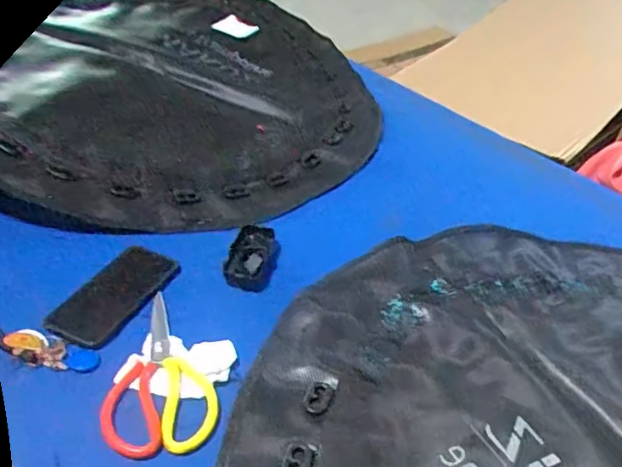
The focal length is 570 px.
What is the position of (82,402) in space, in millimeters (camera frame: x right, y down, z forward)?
(-233, 173, 584)

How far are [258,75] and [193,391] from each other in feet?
2.687

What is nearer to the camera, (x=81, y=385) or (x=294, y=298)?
(x=81, y=385)

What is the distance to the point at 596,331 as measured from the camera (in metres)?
0.734

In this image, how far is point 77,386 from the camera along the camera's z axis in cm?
59.8

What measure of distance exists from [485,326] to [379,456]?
22.3 cm

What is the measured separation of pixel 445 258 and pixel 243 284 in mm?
283

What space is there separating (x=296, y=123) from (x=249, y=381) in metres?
0.617

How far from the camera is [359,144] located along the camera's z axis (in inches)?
40.25

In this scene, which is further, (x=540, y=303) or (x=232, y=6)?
(x=232, y=6)

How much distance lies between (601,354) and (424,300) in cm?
22.0

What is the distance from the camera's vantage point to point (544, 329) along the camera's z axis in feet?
2.341

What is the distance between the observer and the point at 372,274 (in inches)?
29.32

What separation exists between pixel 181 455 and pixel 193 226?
13.94 inches

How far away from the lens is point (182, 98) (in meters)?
1.103

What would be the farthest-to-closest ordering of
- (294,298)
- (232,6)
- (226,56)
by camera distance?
(232,6) > (226,56) > (294,298)

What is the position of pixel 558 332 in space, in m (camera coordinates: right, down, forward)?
(0.310, 0.124, 0.714)

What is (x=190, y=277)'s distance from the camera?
734mm

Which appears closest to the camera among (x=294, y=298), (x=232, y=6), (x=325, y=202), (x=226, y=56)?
(x=294, y=298)

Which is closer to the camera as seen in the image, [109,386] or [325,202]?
[109,386]

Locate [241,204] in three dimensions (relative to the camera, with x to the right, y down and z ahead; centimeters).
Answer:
(-10.7, -4.5, 87.9)

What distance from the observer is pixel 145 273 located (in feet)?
2.370

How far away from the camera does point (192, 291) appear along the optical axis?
28.02 inches
